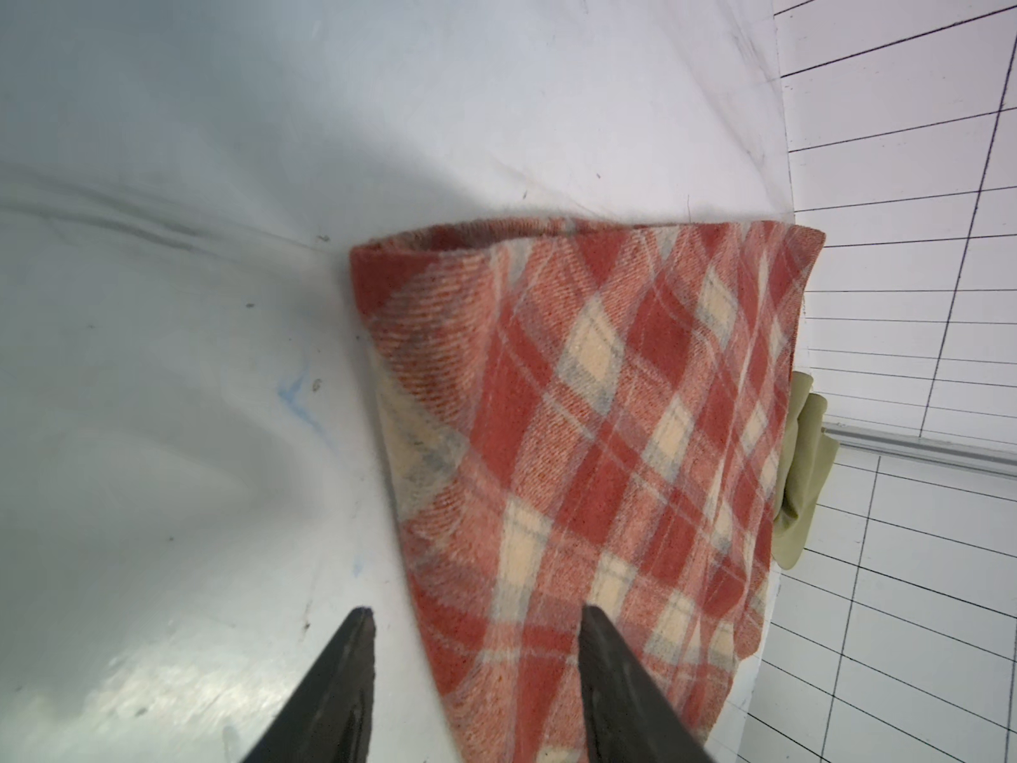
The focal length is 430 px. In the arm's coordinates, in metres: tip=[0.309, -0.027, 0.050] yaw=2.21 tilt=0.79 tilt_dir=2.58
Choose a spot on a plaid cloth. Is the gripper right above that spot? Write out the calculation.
Plaid cloth: pixel (581, 358)
Spot straight below the gripper: (355, 545)
Error right in the picture: about 0.108 m
Error up in the picture: about 0.041 m
Picture right, in the arm's axes = (cos(yaw), sin(yaw)) = (cos(2.21), sin(2.21)) = (-0.597, 0.803)
Picture up, in the arm's axes = (-sin(yaw), cos(yaw)) = (-0.803, -0.597)
Move = error right * picture right + error up * picture up = 0.108 * (-0.597, 0.803) + 0.041 * (-0.803, -0.597) = (-0.097, 0.062) m
Target = tip + move = (0.309, -0.027) + (-0.097, 0.062) = (0.212, 0.035) m
Length of the move = sqrt((-0.097)^2 + 0.062^2) = 0.115 m
Lined up (within 0.02 m)? 0.115 >= 0.02, so no
